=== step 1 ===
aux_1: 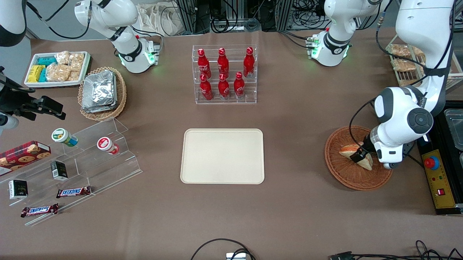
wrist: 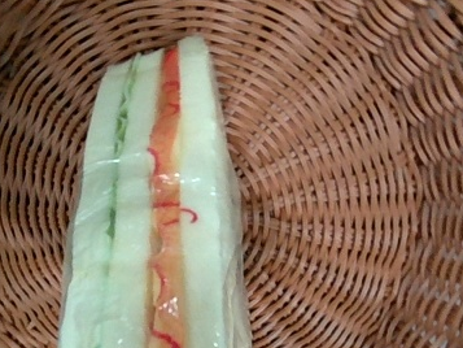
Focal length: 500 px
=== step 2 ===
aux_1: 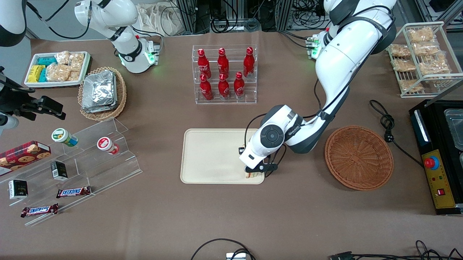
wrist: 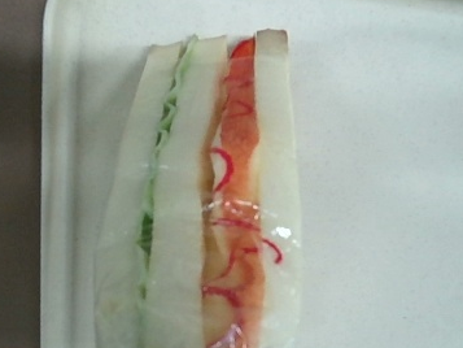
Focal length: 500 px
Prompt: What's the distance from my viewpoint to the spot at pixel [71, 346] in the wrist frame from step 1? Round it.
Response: 15 cm

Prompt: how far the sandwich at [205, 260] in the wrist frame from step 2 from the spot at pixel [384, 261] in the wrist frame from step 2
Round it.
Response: 14 cm

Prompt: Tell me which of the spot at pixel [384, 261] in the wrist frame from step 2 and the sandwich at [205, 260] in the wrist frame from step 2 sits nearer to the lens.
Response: the sandwich at [205, 260] in the wrist frame from step 2

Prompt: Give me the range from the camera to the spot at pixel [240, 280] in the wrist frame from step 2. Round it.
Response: 11 cm

